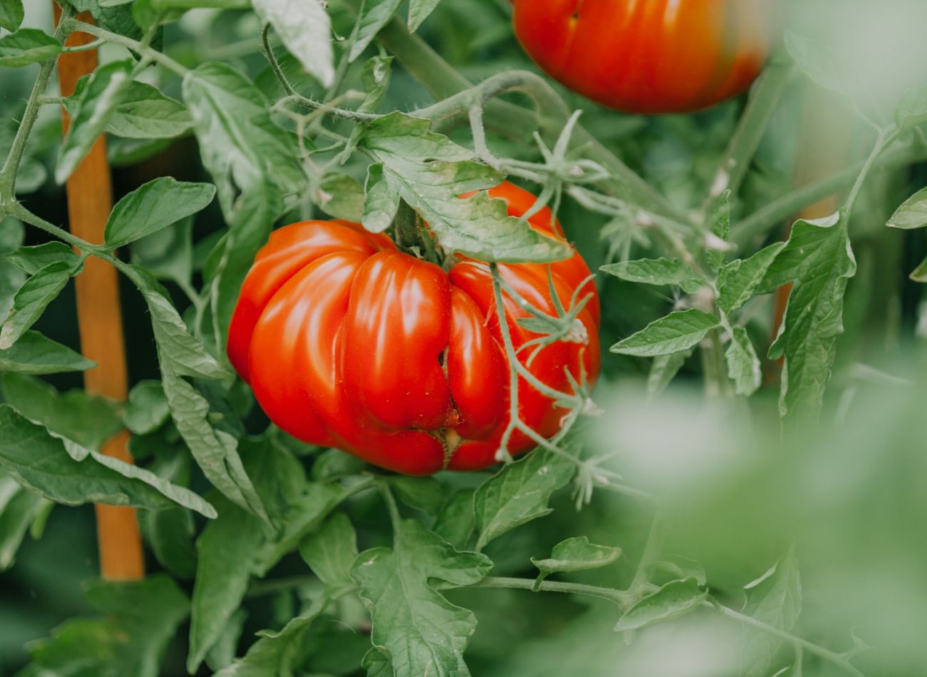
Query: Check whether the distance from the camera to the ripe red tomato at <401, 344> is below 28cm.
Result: No
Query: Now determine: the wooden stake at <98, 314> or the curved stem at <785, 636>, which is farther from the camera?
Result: wooden stake
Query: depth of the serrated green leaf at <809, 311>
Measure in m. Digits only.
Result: 0.376
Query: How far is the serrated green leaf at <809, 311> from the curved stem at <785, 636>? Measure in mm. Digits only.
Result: 90
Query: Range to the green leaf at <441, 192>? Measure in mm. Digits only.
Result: 351
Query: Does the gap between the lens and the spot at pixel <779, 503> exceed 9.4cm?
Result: Yes
